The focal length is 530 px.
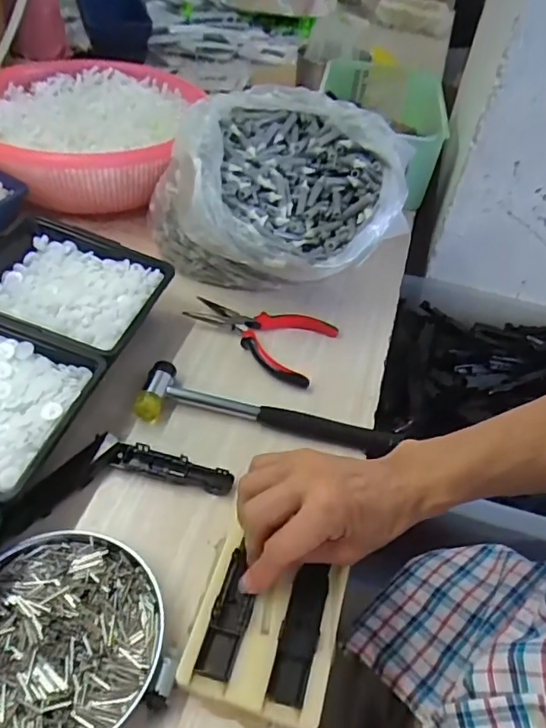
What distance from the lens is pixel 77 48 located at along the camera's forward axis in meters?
1.19

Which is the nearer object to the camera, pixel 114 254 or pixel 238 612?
pixel 238 612

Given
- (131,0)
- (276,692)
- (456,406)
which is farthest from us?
(131,0)

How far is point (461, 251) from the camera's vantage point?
731 millimetres

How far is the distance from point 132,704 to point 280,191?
0.49m

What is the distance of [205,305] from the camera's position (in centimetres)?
57.7

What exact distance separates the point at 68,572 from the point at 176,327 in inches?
11.22

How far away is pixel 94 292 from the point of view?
1.684 ft

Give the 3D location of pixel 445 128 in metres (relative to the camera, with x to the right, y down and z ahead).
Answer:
(0.235, -0.321, 0.727)

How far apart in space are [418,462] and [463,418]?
1.201 feet

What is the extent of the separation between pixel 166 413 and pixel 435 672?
0.31 metres

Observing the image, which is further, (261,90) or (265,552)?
(261,90)

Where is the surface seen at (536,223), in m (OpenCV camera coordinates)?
(0.343, -0.183, 0.693)

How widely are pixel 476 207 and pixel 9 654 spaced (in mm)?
684

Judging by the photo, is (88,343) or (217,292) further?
(217,292)

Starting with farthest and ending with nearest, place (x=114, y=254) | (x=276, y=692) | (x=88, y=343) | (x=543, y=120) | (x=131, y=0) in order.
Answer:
(x=131, y=0) > (x=543, y=120) > (x=114, y=254) > (x=88, y=343) > (x=276, y=692)

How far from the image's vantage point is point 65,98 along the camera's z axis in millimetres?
752

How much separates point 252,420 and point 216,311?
145 mm

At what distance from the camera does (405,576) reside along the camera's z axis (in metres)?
0.51

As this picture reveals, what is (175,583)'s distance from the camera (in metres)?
0.38

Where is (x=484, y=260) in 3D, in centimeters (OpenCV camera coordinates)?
(29.2, -14.3, 73.5)

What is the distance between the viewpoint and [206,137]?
523mm

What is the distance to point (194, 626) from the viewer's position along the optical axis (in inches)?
13.54
